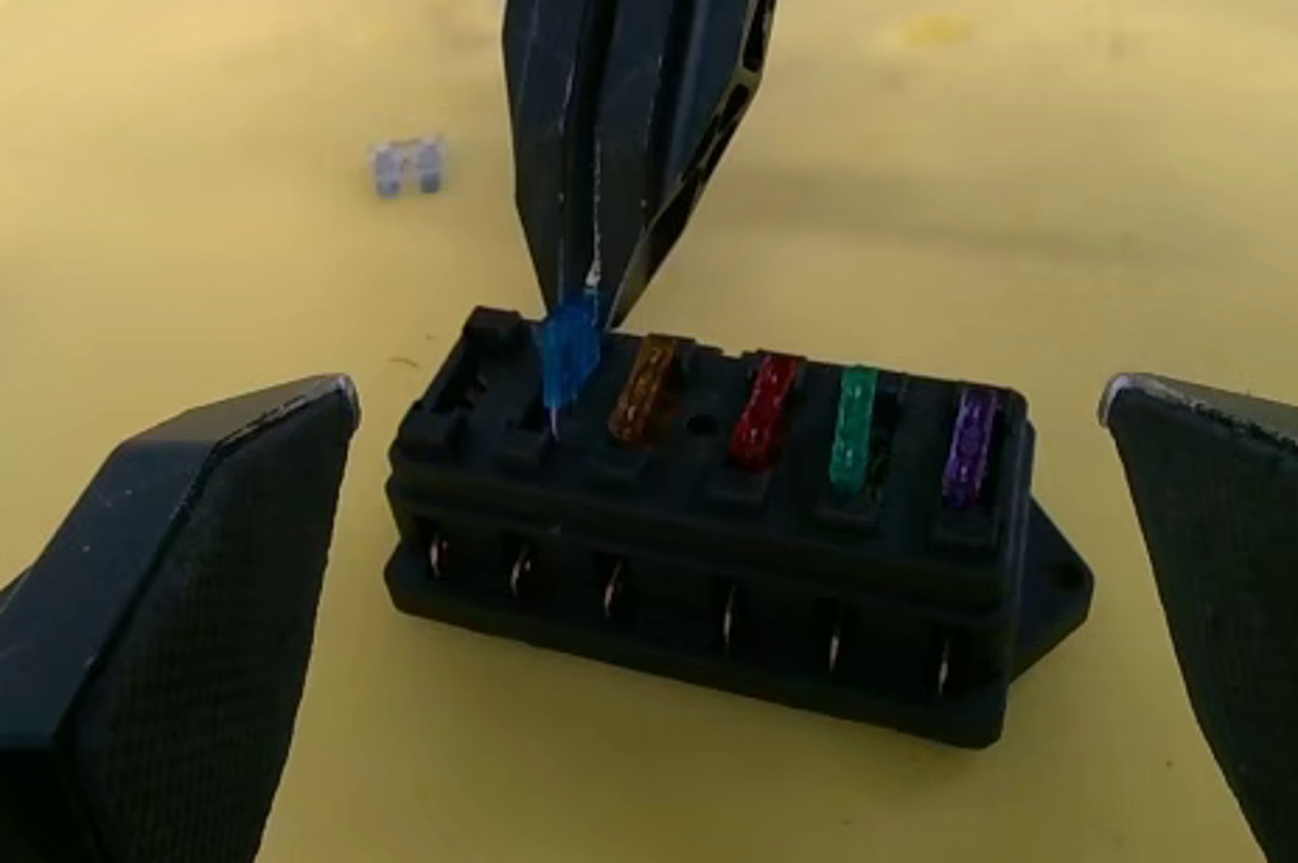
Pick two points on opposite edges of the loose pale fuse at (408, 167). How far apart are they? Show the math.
Real size ≈ 1.7 cm
Endpoints: (372, 171), (445, 163)
Size in pixels = √((445 - 372)² + (171 - 163)²) = 73 px
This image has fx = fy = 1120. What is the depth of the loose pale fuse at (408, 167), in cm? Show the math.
Distance = focal length × real size / size in pixels = 1120 × 1.7 / 73 = 26.1 cm
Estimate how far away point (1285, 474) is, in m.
0.08
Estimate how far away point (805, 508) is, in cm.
14.5
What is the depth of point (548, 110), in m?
0.16
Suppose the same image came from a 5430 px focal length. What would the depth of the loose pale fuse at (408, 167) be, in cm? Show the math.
Distance = focal length × real size / size in pixels = 5430 × 1.7 / 73 = 126.5 cm
